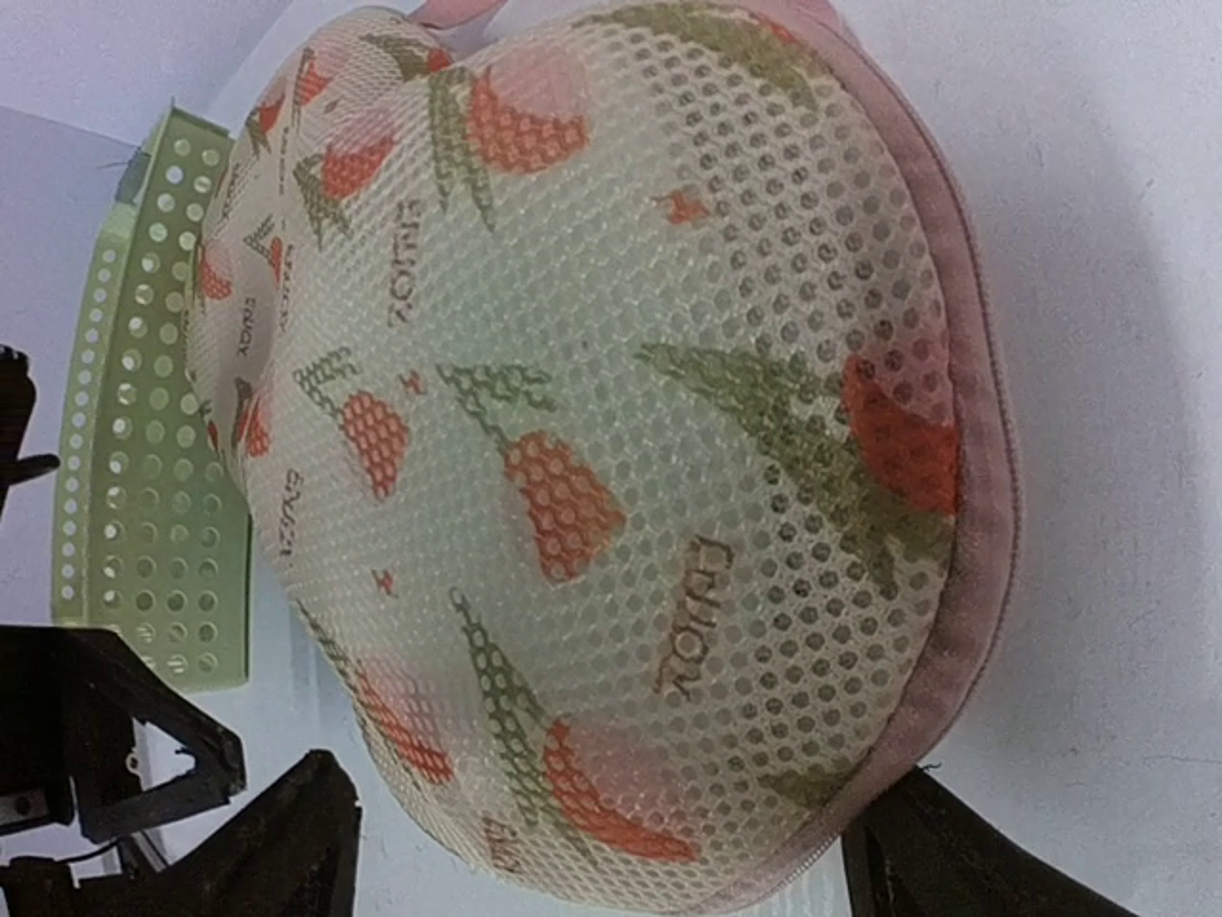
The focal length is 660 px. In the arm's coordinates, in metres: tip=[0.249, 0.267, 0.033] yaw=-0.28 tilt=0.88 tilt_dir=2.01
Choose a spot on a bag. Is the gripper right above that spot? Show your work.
Bag: at (592, 354)
Going straight down, the gripper lands at: (601, 788)
Error right in the picture ≈ 0.011 m
Error up in the picture ≈ 0.063 m
Picture right, in the arm's axes = (cos(yaw), sin(yaw)) = (cos(-0.28), sin(-0.28)) = (0.961, -0.276)
Picture up, in the arm's axes = (-sin(yaw), cos(yaw)) = (0.276, 0.961)
Move = error right × picture right + error up × picture up = 0.011 × (0.961, -0.276) + 0.063 × (0.276, 0.961) = (0.028, 0.058) m
Target = tip + move = (0.249, 0.267) + (0.028, 0.058) = (0.277, 0.325) m
Length of the move = √(0.028² + 0.058²) = 0.064 m
Lined up (within 0.02 m)? 0.064 ≥ 0.02, so no
